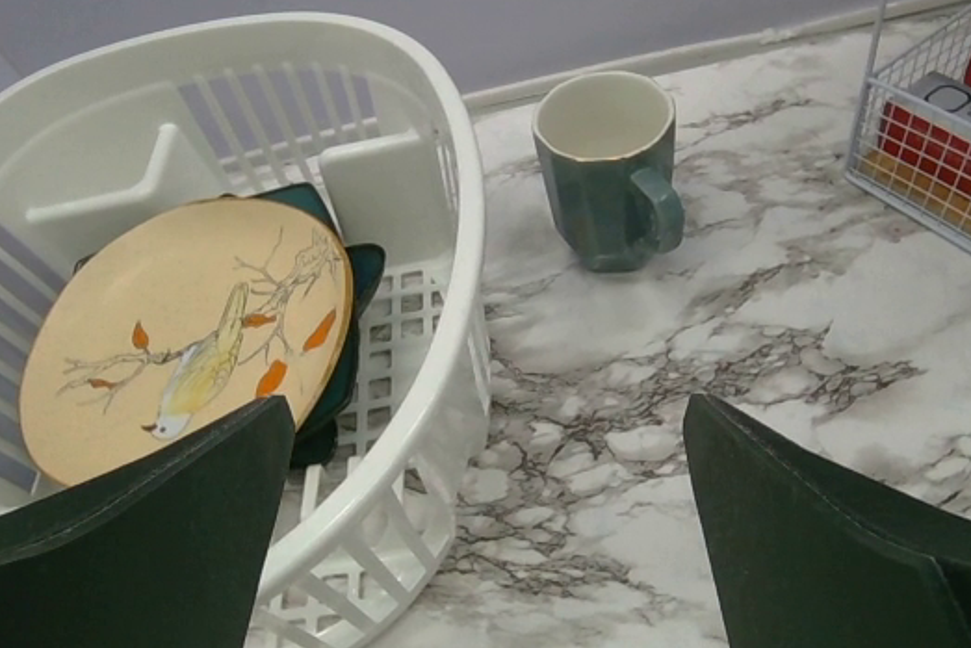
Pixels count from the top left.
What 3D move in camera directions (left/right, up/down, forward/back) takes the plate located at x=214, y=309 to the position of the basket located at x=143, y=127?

7.7 centimeters to the left / 13.0 centimeters up / 6.5 centimeters forward

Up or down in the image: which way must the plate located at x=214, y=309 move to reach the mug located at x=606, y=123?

up

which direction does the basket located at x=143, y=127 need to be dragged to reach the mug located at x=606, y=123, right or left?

right

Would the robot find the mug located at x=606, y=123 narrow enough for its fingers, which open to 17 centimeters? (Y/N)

Y

